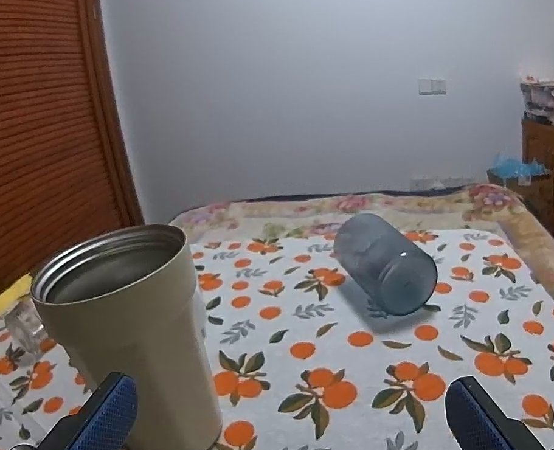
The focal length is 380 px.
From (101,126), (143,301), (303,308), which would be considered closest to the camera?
(143,301)

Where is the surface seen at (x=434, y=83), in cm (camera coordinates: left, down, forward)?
(-91.6, -86.7, 197.5)

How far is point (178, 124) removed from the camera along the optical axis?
2.314 m

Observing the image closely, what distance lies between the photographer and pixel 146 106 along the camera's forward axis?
2.301 m

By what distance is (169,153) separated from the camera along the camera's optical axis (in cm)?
239.9

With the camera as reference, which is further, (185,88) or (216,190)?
(216,190)

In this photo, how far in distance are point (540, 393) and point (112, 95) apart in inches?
100.57

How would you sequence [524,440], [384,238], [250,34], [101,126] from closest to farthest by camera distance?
1. [524,440]
2. [384,238]
3. [101,126]
4. [250,34]

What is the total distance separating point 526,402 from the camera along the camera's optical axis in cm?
19.2

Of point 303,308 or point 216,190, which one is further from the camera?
point 216,190

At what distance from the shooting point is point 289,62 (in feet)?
6.813

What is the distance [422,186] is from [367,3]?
1180 millimetres

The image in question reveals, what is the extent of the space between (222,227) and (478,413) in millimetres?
1306

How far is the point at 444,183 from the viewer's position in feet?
7.138

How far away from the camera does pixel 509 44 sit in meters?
1.778

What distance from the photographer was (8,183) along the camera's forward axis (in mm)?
854

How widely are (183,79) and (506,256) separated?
7.326 ft

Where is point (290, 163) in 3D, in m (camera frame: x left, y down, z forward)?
(-0.081, -0.380, 2.305)

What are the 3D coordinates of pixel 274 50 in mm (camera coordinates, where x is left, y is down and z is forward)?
(22, -1046, 2062)

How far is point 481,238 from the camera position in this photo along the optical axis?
0.433 metres

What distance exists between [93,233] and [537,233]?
1470 millimetres

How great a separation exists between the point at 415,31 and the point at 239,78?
1.084 metres

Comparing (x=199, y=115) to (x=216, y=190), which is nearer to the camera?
(x=199, y=115)
